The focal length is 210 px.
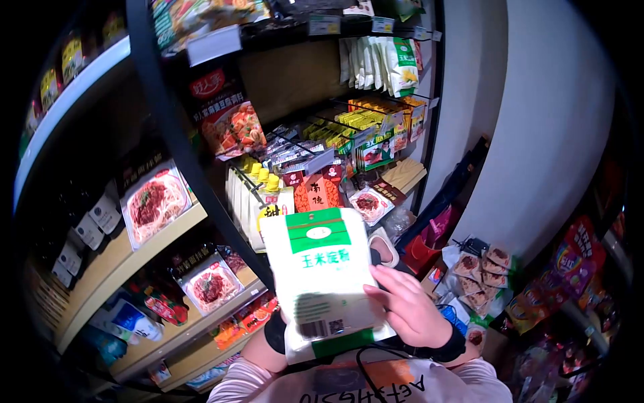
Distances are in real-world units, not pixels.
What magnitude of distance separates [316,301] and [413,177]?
860mm

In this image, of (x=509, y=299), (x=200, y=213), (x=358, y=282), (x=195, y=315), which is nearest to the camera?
(x=358, y=282)

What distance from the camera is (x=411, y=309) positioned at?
9.00 inches

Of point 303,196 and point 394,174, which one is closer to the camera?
point 303,196

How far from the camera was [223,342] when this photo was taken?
597 mm

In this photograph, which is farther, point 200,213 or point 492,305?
point 492,305

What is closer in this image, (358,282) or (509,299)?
(358,282)

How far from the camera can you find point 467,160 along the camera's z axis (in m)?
0.74

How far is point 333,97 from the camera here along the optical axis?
2.324ft

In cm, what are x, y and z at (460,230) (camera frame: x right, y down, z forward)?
(64.3, 11.6, 85.3)

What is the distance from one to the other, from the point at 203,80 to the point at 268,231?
0.35 meters

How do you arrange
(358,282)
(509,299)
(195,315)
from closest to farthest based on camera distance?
1. (358,282)
2. (195,315)
3. (509,299)

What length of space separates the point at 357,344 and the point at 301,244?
156 mm

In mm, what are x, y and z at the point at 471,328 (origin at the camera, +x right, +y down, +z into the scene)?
(605, 513, 596)

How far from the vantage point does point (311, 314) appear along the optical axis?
22.2 centimetres

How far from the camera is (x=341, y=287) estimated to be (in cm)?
24.6

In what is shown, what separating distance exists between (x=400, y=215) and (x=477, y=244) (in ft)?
1.87

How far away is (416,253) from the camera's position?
1080 mm

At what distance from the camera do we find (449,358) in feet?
0.80

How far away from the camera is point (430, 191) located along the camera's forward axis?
3.864 feet

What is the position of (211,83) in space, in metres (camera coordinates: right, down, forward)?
(-0.244, -0.258, 0.326)

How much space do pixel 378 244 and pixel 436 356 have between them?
69.1 cm

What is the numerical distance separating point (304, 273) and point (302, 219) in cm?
8.3
